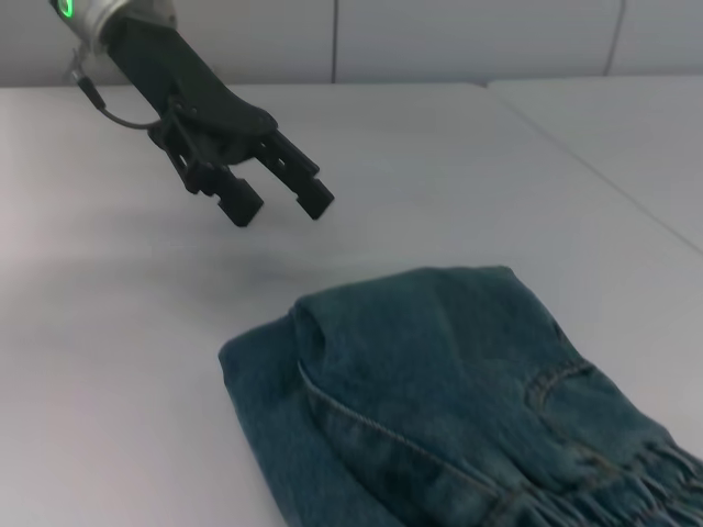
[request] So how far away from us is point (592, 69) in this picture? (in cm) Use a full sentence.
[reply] From the viewpoint of this photo, point (592, 69) is 92.3 cm away.
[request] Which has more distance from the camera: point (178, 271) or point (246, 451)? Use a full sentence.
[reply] Of the two, point (246, 451) and point (178, 271), the farther is point (178, 271).
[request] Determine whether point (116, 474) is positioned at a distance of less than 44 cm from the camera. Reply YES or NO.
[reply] YES.
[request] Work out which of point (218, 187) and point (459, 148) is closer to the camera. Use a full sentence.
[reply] Between point (218, 187) and point (459, 148), the lens is nearest to point (218, 187).
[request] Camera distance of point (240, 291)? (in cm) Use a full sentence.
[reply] Seen from the camera, point (240, 291) lies at a depth of 46.0 cm.
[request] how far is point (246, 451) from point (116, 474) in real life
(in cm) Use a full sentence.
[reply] distance from point (116, 474) to point (246, 451) is roughly 6.3 cm
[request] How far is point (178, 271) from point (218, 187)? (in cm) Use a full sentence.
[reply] Point (178, 271) and point (218, 187) sit about 9.5 cm from each other.
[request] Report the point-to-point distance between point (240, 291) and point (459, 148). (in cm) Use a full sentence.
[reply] The straight-line distance between point (240, 291) and point (459, 148) is 33.8 cm.
